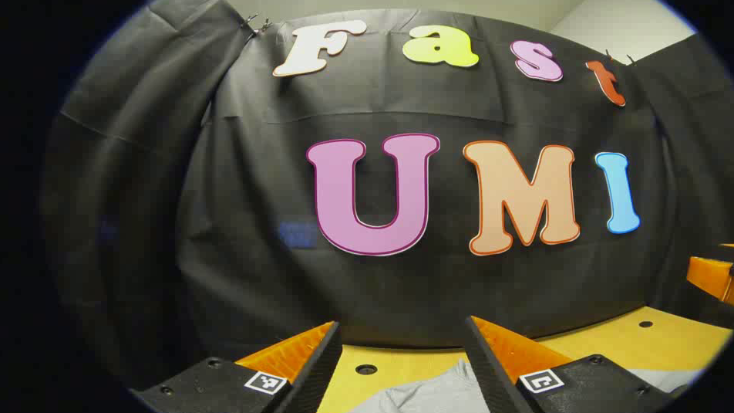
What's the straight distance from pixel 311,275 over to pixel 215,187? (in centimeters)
40.0 cm
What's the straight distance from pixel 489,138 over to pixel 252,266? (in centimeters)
75.5 cm
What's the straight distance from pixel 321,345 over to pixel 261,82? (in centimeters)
89.4 cm
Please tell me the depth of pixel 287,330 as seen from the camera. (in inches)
23.7 in
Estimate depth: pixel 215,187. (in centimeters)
62.5 cm
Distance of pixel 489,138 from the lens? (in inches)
22.8 in
